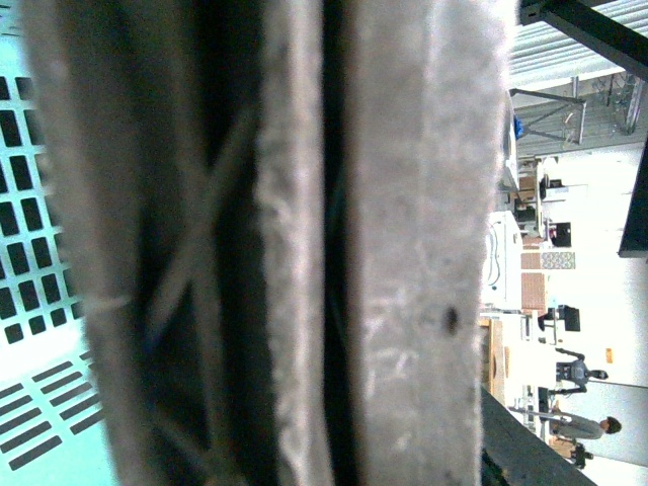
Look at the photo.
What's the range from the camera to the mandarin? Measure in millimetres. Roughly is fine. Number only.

mandarin not found

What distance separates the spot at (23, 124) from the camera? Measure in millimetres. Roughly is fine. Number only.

246

